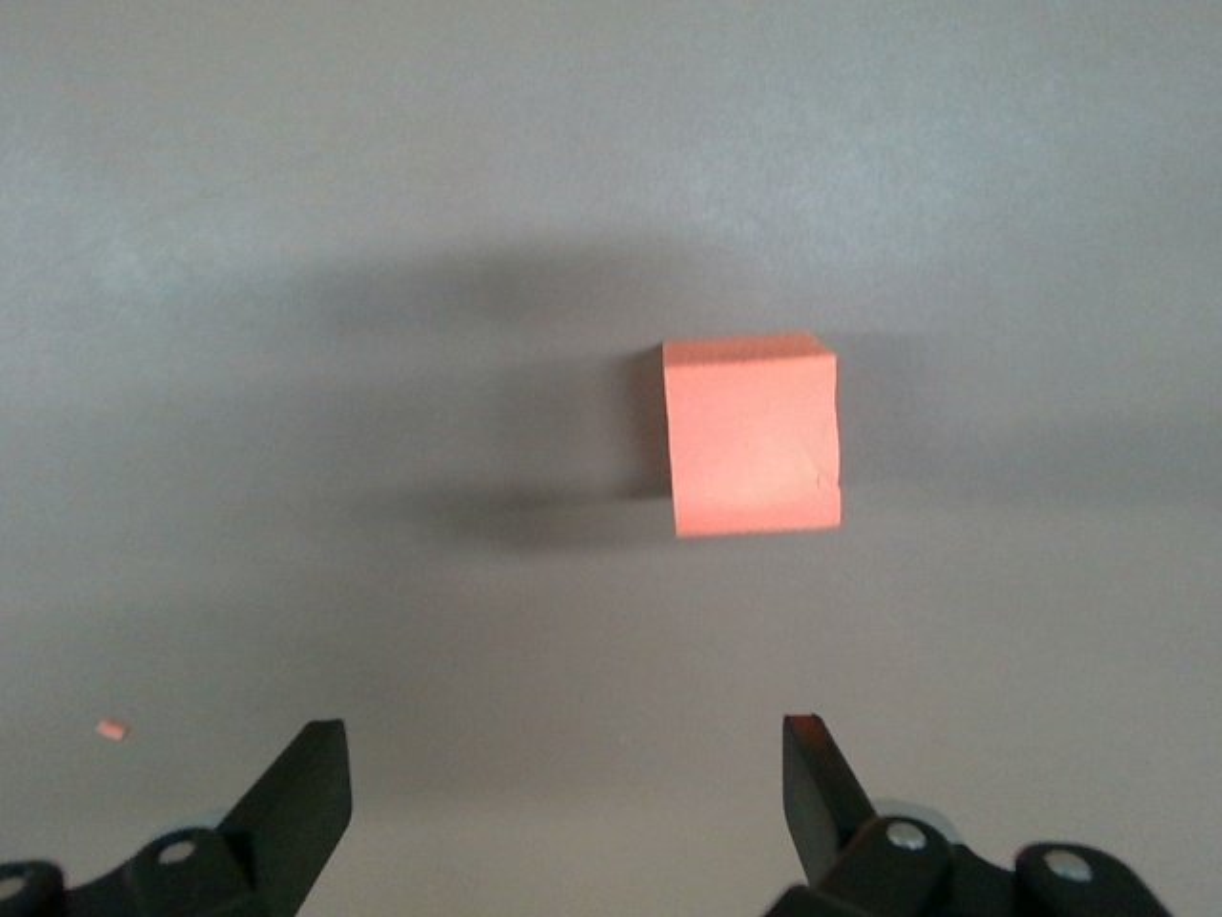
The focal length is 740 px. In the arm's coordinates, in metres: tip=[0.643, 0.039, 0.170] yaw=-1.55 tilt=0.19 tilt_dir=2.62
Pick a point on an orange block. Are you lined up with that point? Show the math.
Orange block: pixel (749, 400)
Where the gripper would land: (626, 486)
Error right in the image ≈ 0.049 m
Error up in the image ≈ 0.050 m
Image right, in the arm's axes = (cos(yaw), sin(yaw)) = (cos(-1.55), sin(-1.55)) = (0.021, -1.000)
Image up, in the arm's axes = (-sin(yaw), cos(yaw)) = (1.000, 0.021)
Move = error right × image right + error up × image up = 0.049 × (0.021, -1.000) + 0.050 × (1.000, 0.021) = (0.051, -0.048) m
New position = tip + move = (0.643, 0.039) + (0.051, -0.048) = (0.694, -0.009) m
Distance to move = √(0.051² + (-0.048)²) = 0.070 m
Lined up (within 0.02 m)? 0.070 ≥ 0.02, so no
